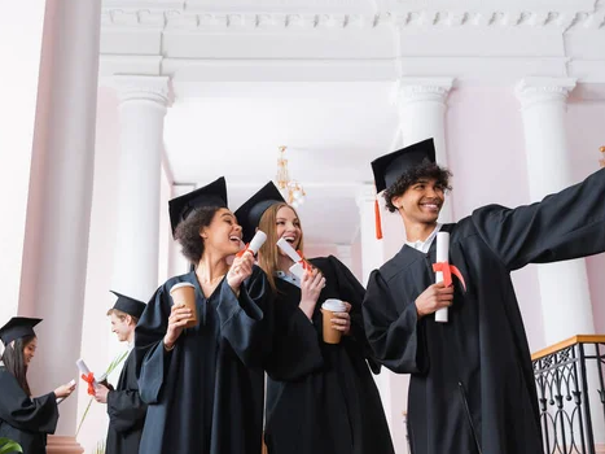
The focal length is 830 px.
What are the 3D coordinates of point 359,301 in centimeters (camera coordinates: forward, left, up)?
(400, -28, -36)

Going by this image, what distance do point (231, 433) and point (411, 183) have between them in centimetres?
134

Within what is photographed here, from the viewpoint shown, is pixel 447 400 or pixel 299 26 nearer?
pixel 447 400

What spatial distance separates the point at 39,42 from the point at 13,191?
901 millimetres

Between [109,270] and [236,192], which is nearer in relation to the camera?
[109,270]

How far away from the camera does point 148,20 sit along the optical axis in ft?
33.3

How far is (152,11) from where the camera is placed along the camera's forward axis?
10.1m

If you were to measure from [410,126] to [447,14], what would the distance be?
4.82 ft

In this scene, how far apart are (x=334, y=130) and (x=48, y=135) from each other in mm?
7933

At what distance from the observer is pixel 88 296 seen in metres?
10.3

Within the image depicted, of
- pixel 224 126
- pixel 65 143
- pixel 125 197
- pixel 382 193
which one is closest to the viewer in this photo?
pixel 382 193

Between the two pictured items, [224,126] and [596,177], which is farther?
[224,126]

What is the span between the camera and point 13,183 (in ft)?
14.8

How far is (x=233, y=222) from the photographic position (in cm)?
396

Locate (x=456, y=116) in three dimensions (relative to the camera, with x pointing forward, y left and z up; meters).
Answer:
(10.52, -1.96, 1.41)

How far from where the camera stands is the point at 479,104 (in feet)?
34.6

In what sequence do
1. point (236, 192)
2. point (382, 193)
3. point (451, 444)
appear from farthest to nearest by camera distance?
point (236, 192), point (382, 193), point (451, 444)

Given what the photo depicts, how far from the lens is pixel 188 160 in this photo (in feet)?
44.1

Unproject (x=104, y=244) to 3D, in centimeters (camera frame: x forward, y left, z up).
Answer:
(1047, 253, -22)

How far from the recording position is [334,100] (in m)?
11.1

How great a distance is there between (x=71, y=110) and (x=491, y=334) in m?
2.87

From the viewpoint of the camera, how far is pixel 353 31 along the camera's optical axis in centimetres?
1044

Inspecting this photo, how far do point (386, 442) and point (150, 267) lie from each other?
6.18 m
